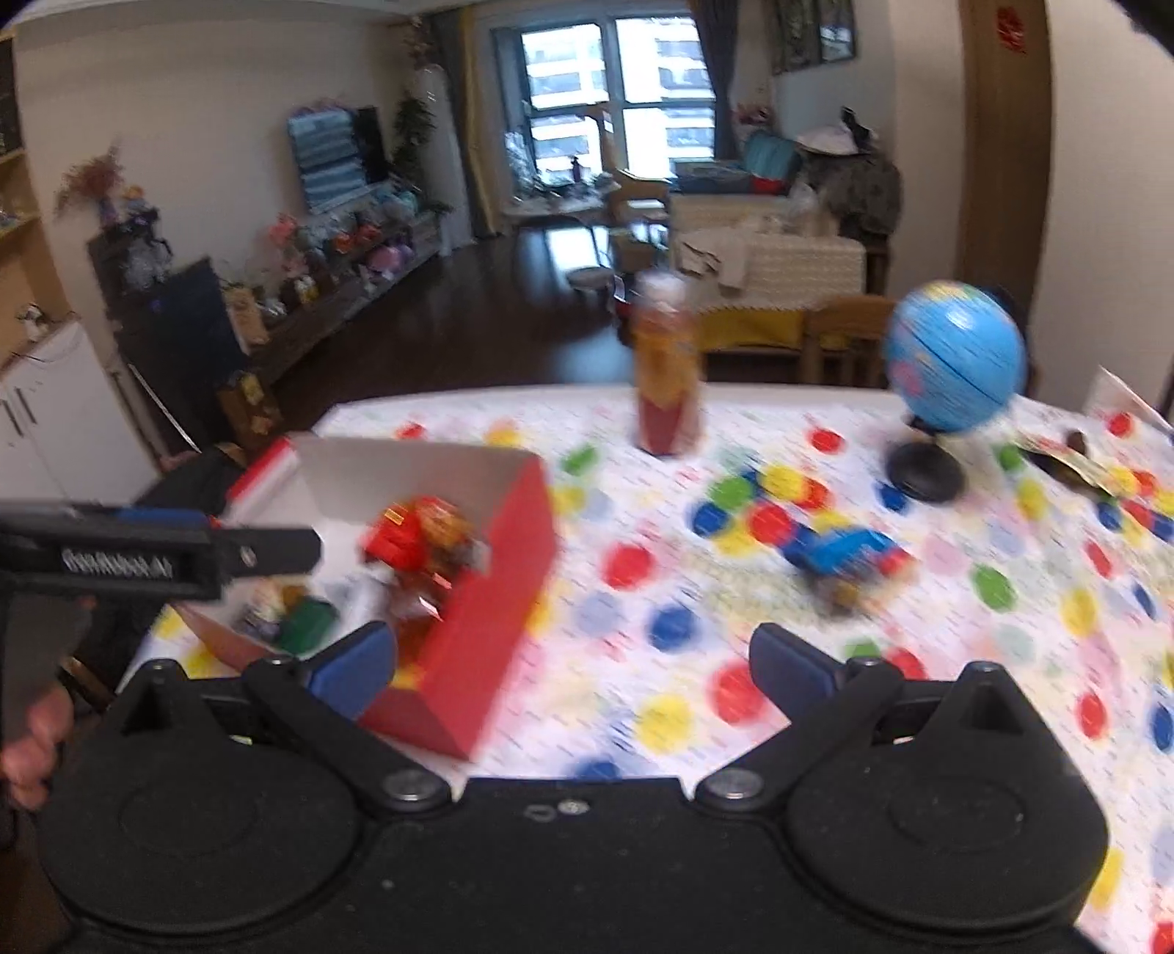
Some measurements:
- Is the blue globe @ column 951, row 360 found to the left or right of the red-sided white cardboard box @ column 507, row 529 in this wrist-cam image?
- Right.
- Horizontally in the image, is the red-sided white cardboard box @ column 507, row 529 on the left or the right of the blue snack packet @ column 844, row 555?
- Left.
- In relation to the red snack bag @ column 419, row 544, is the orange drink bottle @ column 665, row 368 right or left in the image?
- Right.
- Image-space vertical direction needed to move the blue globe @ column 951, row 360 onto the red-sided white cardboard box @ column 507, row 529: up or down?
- Down.
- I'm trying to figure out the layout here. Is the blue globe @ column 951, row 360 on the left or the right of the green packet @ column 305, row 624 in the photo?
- Right.
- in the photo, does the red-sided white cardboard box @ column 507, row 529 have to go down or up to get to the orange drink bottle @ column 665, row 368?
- Up.
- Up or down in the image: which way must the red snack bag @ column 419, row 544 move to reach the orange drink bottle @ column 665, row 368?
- Up.
